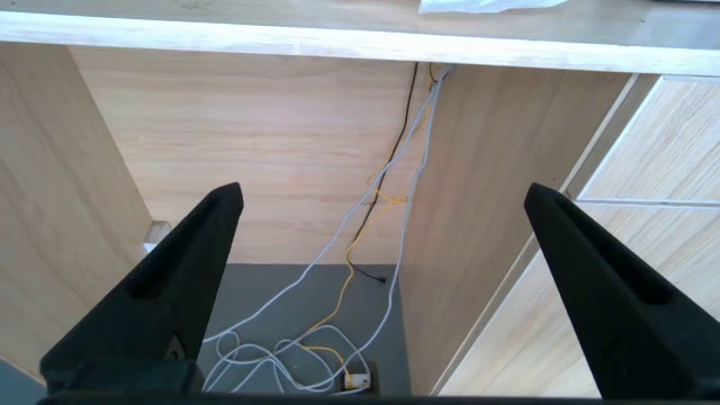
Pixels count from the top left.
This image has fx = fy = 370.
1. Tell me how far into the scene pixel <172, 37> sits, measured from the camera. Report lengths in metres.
0.25 metres
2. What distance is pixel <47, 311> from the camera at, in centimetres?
72 centimetres
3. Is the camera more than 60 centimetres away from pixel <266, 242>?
yes
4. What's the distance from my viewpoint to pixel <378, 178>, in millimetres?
964 millimetres
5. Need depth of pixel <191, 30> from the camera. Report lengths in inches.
10 inches
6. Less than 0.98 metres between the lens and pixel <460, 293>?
yes
